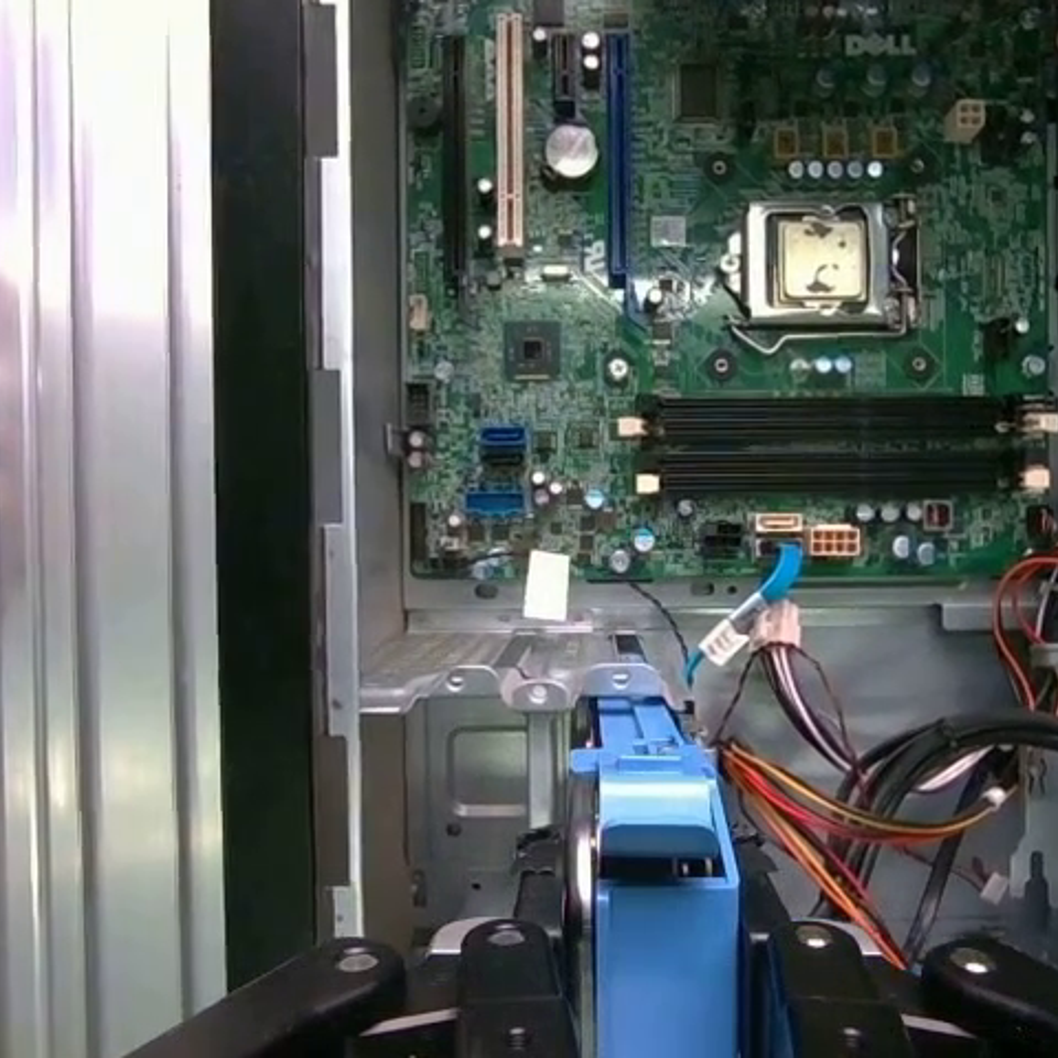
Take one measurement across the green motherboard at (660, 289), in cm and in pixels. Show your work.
Actual size ≈ 24.5 cm
Endpoints: (406, 289), (1050, 289)
Apparent size = 1050 − 406 = 644 px
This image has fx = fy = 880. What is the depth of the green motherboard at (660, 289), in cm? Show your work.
Distance from the camera = focal length × actual size ÷ apparent size = 880 × 24.5 ÷ 644 = 33.5 cm
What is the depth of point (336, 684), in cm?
18.2
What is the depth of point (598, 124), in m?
0.33
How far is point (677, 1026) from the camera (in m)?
0.12
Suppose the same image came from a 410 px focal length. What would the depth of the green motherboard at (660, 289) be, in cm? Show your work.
Distance from the camera = focal length × actual size ÷ apparent size = 410 × 24.5 ÷ 644 = 15.6 cm
